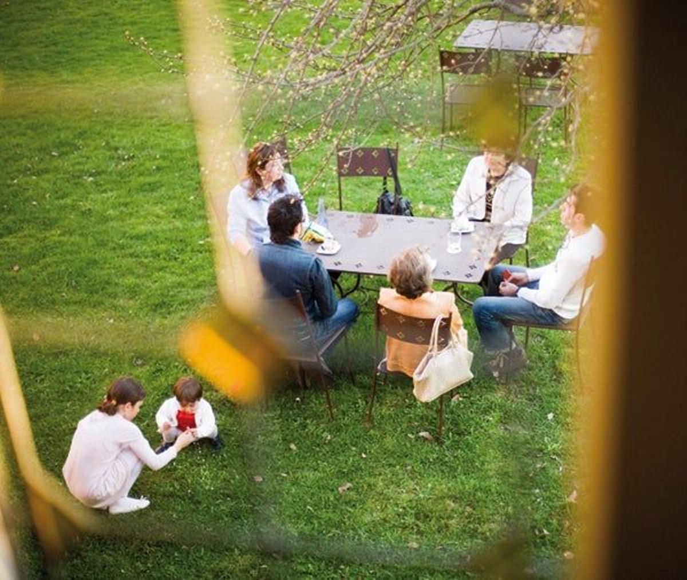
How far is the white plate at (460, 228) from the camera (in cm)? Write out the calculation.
Endpoints: (450, 227), (474, 228)
Real span ≈ 18.3 cm
Span in pixels = sqrt((474 - 450)^2 + (228 - 227)^2) = 24 px
Focal length ≈ 820 px
Distance = focal length * real span / span in pixels = 820 * 18.3 / 24 = 625.2 cm
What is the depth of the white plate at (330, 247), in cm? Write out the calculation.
Endpoints: (317, 247), (340, 247)
Real span ≈ 17.5 cm
Span in pixels = 340 - 317 = 23 px
Distance = focal length * real span / span in pixels = 820 * 17.5 / 23 = 623.9 cm
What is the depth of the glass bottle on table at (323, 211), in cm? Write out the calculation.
Endpoints: (320, 197), (325, 227)
Real span ≈ 23.7 cm
Span in pixels = sqrt((325 - 320)^2 + (227 - 197)^2) = 30 px
Distance = focal length * real span / span in pixels = 820 * 23.7 / 30 = 647.8 cm
